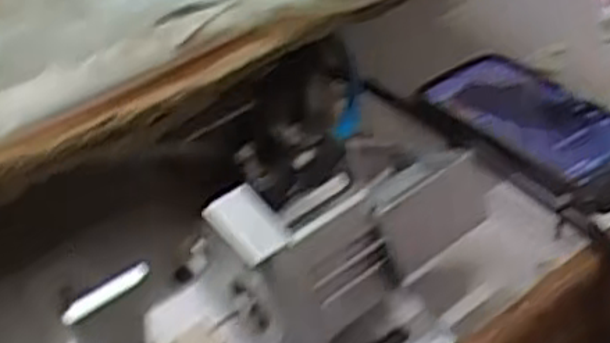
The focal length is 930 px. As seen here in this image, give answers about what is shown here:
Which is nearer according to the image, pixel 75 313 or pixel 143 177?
pixel 75 313

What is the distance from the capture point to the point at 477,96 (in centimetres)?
64.5

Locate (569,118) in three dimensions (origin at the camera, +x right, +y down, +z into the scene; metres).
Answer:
(0.174, -0.035, 0.609)

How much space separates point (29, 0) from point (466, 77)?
307 millimetres

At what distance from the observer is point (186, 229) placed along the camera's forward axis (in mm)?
516

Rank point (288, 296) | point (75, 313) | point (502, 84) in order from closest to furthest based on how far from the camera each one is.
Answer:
point (75, 313) → point (288, 296) → point (502, 84)

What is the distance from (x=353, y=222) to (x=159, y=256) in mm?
152

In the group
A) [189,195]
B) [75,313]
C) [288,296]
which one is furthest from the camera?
[189,195]

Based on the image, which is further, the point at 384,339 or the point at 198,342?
the point at 384,339

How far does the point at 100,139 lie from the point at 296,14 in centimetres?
11.7

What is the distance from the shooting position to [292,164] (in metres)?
0.432

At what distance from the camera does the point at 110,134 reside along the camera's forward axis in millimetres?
404

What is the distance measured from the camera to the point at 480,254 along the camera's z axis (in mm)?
526

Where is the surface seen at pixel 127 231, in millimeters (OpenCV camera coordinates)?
(-96, 32, 500)

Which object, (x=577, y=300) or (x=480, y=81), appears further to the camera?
(x=480, y=81)

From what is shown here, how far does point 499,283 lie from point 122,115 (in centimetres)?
23.0

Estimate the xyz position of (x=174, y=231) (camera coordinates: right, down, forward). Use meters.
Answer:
(-0.073, 0.033, 0.515)

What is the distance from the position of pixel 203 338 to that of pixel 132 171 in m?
0.090

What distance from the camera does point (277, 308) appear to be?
415 mm

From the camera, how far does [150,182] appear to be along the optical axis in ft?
1.513

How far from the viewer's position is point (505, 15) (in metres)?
0.755

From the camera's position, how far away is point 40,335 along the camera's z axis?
45.5 centimetres

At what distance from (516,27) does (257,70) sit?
0.381 meters
